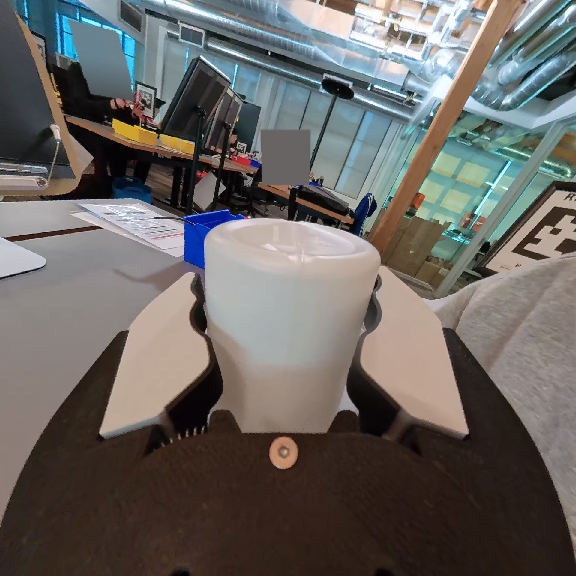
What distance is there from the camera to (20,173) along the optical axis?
1.028 feet

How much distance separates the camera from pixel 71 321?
1.054 ft

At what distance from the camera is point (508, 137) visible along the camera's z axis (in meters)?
4.189

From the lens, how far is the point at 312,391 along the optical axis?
0.351ft

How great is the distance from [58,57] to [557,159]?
21.039ft

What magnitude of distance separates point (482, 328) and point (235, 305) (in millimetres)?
334

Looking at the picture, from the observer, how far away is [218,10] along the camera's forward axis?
4.285 m

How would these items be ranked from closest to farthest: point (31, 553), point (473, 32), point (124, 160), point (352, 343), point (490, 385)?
point (31, 553) < point (490, 385) < point (352, 343) < point (124, 160) < point (473, 32)

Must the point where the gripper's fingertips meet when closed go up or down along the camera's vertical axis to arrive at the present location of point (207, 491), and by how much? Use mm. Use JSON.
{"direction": "down", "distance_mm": 47}

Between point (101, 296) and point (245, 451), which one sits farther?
point (101, 296)

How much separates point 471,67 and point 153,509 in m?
3.335

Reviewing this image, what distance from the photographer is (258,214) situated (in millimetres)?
4107

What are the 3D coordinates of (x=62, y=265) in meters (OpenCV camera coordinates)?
(-0.382, -0.038, 0.410)

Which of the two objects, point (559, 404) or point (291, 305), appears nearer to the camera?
point (291, 305)

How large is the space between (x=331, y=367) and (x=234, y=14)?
644.4 centimetres

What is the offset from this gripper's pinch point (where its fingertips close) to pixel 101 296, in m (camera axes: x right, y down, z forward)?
(-0.291, 0.022, 0.234)

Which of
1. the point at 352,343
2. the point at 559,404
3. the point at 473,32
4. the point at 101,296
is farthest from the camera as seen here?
the point at 473,32

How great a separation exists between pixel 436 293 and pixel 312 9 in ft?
15.491

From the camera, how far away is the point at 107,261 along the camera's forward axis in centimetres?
46.3

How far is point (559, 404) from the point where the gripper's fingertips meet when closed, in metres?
0.266

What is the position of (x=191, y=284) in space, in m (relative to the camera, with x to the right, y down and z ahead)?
(-0.044, -0.002, 0.111)

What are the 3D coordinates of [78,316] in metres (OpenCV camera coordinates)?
(-0.288, 0.039, 0.332)

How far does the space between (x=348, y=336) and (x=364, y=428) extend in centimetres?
8.2

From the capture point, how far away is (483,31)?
204.6cm

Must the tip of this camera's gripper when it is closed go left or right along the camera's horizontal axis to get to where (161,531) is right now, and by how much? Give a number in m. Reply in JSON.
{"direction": "left", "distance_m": 0.020}

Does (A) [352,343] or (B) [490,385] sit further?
(A) [352,343]

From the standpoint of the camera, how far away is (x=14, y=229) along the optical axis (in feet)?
1.485
